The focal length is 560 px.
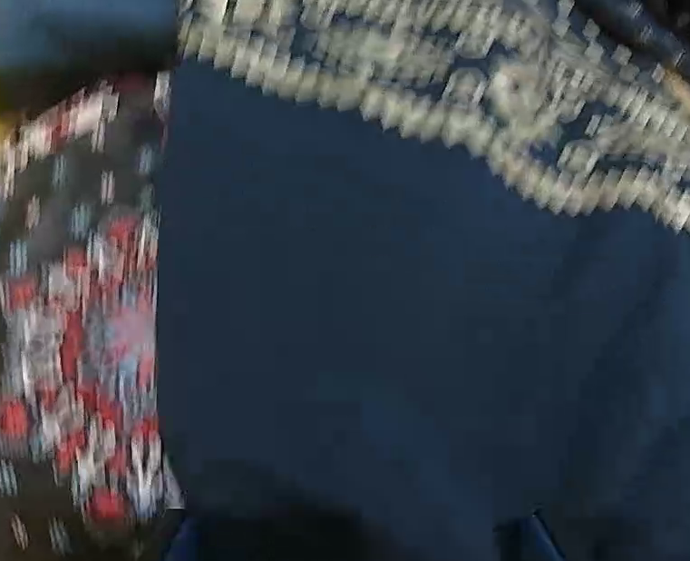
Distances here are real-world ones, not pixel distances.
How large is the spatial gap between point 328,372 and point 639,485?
8.0 centimetres

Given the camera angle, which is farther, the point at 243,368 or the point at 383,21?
the point at 383,21

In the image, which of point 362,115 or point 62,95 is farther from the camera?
point 62,95

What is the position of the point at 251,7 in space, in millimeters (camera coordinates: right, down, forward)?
(-35, -103, 188)

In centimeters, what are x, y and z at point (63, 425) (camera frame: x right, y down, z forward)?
(-7.6, 3.6, 13.1)

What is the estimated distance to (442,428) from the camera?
12.1 centimetres

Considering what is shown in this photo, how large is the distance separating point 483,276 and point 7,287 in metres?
0.14

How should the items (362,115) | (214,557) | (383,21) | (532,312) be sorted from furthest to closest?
(383,21)
(362,115)
(532,312)
(214,557)

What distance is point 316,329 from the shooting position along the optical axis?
5.10 inches

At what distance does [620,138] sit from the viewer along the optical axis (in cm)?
18.3

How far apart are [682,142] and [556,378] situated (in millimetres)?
133

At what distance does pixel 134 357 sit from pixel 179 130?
0.219 feet

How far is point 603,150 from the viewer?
176 millimetres

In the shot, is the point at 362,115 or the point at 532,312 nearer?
the point at 532,312

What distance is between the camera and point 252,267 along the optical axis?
13.6 centimetres

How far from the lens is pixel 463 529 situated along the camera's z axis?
108mm

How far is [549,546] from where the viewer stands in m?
0.09

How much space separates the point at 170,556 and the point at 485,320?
0.300ft

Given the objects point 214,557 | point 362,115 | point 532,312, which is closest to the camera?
point 214,557

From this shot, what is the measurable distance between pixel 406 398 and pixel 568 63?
0.527ft

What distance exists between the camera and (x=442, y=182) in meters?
0.15

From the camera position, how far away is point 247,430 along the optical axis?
0.12 m

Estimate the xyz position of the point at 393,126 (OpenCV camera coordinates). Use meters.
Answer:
(0.014, -0.047, 0.162)
